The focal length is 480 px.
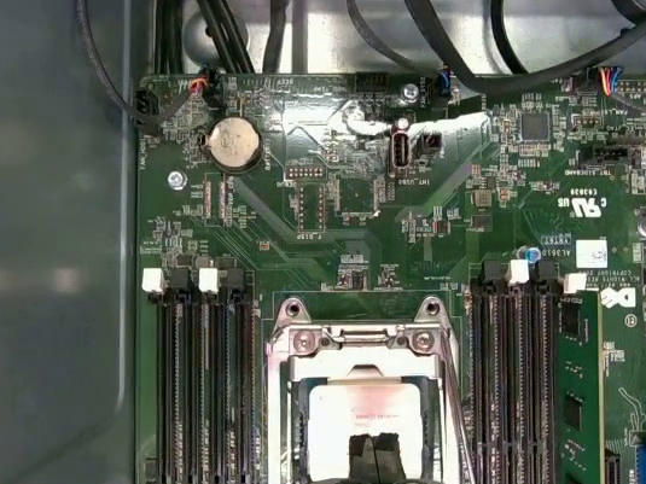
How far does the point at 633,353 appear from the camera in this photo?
190mm

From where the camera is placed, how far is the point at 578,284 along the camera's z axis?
172mm

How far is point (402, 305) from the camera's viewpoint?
19.3 cm

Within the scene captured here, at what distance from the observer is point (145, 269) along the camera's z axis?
178 mm

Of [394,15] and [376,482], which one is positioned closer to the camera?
[376,482]

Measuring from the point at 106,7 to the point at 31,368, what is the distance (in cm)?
13.1

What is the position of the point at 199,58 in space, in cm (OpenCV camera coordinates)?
(-5.5, -8.2, 21.9)

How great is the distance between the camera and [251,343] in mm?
192

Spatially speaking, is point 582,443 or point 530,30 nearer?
point 582,443

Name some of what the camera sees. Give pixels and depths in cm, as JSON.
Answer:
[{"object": "open motherboard socket", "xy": [284, 366], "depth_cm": 19.0}]

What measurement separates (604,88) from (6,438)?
0.742 feet

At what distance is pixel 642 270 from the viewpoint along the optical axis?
7.55 inches

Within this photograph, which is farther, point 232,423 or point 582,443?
point 232,423

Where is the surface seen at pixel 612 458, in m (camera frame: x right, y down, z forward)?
(0.114, 0.085, 0.178)

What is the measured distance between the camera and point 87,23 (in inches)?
6.32

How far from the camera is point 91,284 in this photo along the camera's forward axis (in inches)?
6.57

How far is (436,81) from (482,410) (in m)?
0.133

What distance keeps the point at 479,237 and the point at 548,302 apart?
0.123 ft
